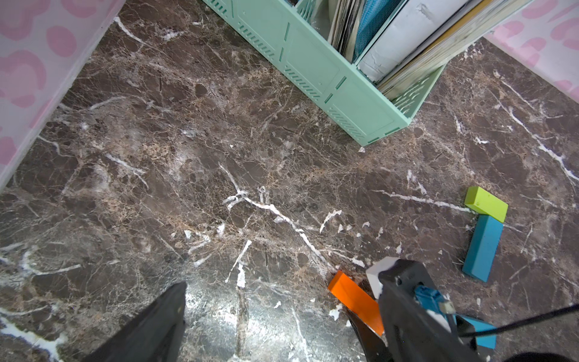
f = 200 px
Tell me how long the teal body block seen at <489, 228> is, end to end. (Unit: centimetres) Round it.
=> 9 cm.
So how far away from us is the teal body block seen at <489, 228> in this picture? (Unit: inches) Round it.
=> Roughly 12 in from the viewpoint.
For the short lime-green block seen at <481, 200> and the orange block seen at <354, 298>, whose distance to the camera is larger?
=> The more distant is the short lime-green block.
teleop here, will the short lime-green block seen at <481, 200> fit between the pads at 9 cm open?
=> Yes
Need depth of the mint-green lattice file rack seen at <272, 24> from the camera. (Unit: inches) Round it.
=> 9 in or so.
